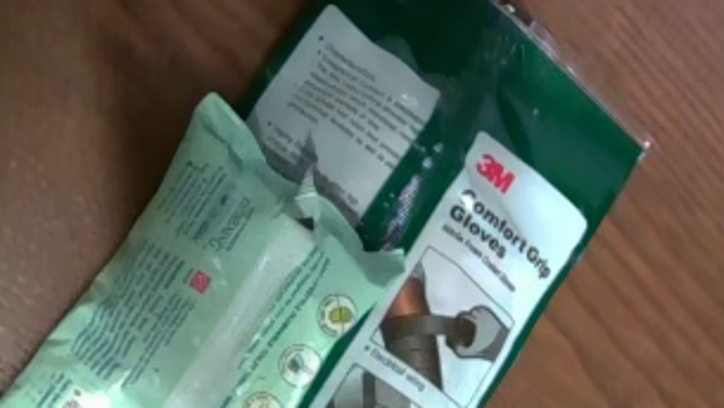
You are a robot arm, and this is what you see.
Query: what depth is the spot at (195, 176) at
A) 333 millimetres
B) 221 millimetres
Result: B
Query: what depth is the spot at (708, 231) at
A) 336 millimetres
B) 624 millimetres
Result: A
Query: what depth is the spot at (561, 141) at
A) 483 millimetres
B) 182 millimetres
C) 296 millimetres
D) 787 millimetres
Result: C
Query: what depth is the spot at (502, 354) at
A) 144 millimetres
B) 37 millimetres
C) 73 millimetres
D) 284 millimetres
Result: D
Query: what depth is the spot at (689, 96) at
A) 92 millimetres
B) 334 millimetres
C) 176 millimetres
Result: B
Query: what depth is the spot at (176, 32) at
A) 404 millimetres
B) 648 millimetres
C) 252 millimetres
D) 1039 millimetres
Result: C
